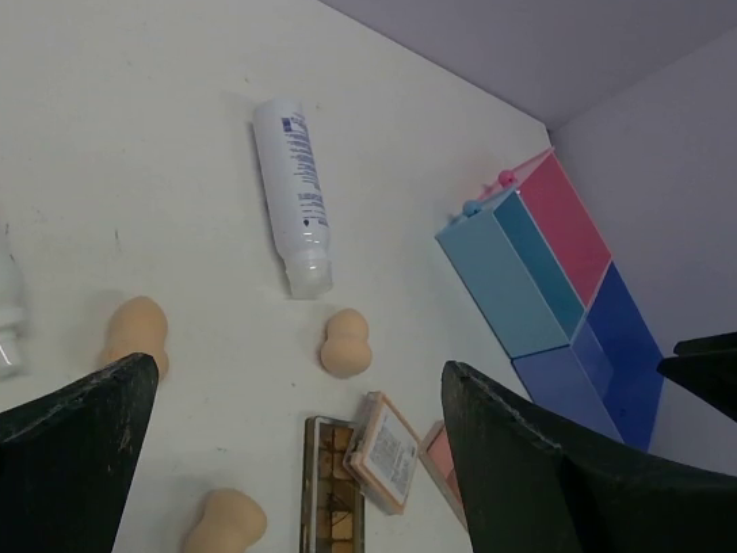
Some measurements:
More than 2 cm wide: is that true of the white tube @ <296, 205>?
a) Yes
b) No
a
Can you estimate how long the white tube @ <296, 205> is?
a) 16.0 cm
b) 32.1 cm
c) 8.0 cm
a
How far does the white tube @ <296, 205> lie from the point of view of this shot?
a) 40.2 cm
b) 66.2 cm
a
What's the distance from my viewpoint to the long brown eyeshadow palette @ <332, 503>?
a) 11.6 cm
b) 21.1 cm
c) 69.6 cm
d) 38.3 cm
d
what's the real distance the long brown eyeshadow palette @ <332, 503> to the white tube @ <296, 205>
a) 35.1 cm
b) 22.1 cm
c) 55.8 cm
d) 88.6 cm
b
